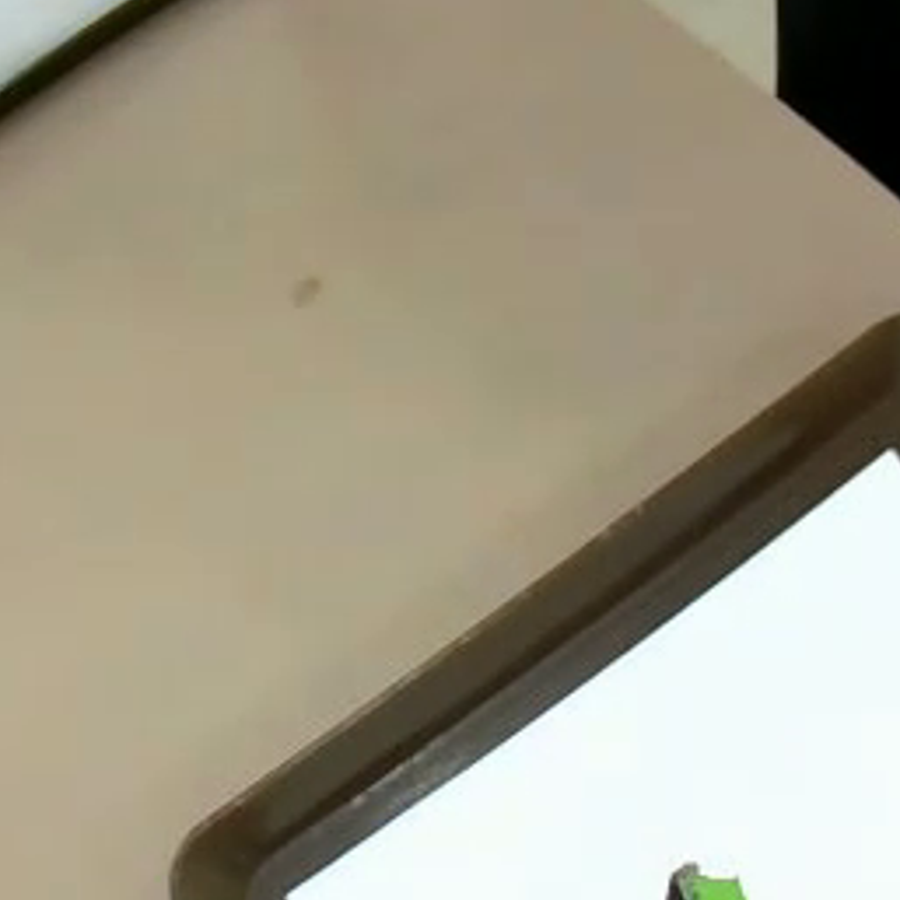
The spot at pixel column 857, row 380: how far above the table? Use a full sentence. Measured up from the table, the spot at pixel column 857, row 380 is at 2.1 centimeters.
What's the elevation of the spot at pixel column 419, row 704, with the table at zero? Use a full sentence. Relative to the table, the height of the spot at pixel column 419, row 704 is 2.0 centimeters.
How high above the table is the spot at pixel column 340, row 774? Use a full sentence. Relative to the table, the height of the spot at pixel column 340, row 774 is 1.9 centimeters.
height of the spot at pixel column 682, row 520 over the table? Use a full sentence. Relative to the table, the height of the spot at pixel column 682, row 520 is 1.5 centimeters.
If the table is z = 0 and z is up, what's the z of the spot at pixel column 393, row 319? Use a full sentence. The spot at pixel column 393, row 319 is 0.0 centimeters above the table.
